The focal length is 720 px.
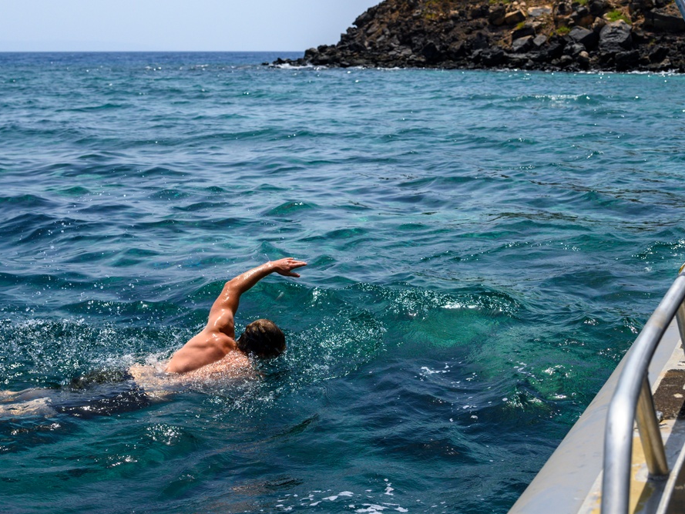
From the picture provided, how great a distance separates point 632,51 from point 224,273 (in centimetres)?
4922

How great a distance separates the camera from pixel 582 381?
588cm

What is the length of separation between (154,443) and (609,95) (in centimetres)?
3034

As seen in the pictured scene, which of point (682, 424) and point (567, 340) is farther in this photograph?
point (567, 340)

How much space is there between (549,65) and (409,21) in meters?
22.6

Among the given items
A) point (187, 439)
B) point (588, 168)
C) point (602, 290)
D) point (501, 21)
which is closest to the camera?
point (187, 439)

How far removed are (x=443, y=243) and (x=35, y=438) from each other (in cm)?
611

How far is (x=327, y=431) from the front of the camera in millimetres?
5323

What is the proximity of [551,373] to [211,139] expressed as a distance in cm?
1540

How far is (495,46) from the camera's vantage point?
193ft

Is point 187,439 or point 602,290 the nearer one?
point 187,439

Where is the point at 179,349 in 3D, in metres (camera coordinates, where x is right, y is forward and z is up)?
(-1.47, 6.55, -0.84)

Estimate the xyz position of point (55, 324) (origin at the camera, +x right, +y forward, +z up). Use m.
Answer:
(-2.94, 7.42, -0.69)

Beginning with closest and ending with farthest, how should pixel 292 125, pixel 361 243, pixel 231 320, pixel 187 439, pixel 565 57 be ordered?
pixel 187 439, pixel 231 320, pixel 361 243, pixel 292 125, pixel 565 57

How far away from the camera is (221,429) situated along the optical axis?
5384 millimetres

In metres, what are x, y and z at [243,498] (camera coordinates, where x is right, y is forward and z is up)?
(-0.61, 4.45, -1.50)

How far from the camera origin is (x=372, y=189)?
43.9 feet

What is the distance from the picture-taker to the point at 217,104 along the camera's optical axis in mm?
29768

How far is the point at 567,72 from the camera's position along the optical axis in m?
49.9

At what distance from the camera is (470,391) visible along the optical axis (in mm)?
5834

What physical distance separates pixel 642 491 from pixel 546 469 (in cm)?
59

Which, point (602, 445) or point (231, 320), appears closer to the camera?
point (602, 445)

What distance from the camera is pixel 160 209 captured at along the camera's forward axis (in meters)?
12.1
